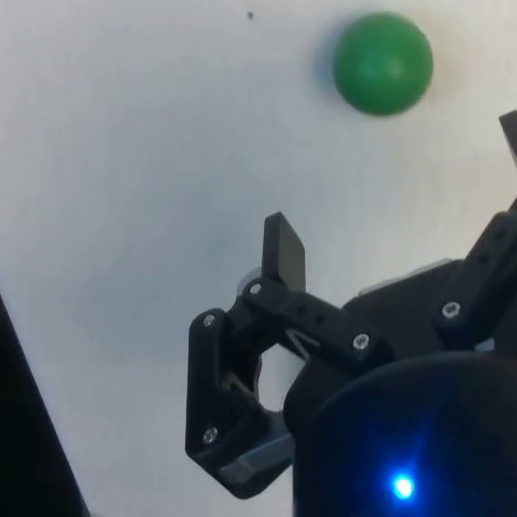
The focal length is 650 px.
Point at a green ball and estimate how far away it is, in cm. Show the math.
Pixel: (383, 56)
Endpoints: (334, 64), (432, 64)
Span in pixels = 432 - 334 = 98 px
Physical span ≈ 4.2 cm
Distance from the camera = focal length × physical span / span in pixels = 650 × 4.2 / 98 = 27.9 cm
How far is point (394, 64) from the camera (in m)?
0.27
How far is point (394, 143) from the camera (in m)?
0.34
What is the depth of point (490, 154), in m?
0.34
